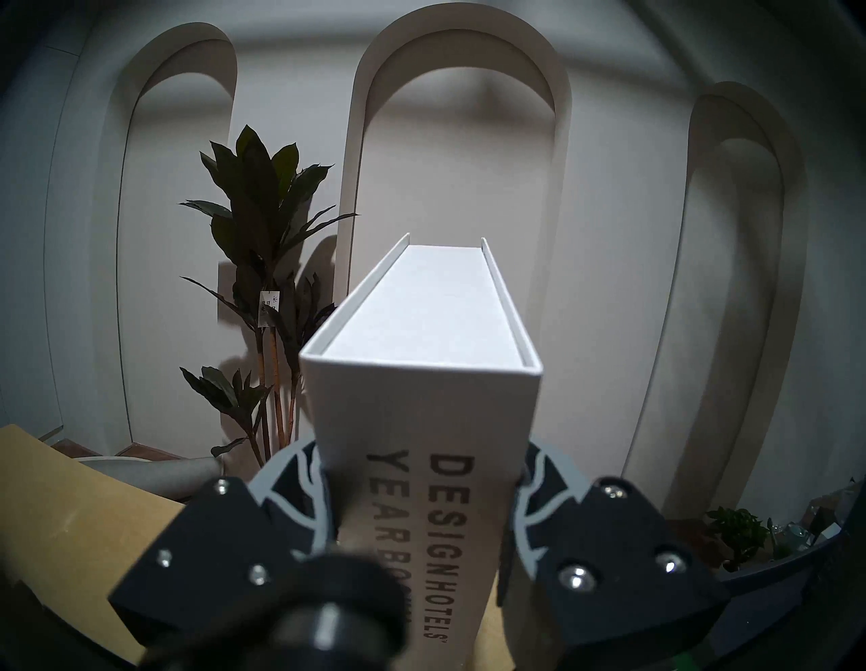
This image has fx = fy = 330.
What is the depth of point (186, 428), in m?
1.635
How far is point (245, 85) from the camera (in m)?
1.111
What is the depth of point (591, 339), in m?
1.224
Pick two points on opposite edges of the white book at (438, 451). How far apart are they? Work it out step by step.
Actual size ≈ 5.5 cm
Edge pixels: (332, 479), (531, 427)
Size in the image = √((531 - 332)² + (479 - 427)²) = 206 px
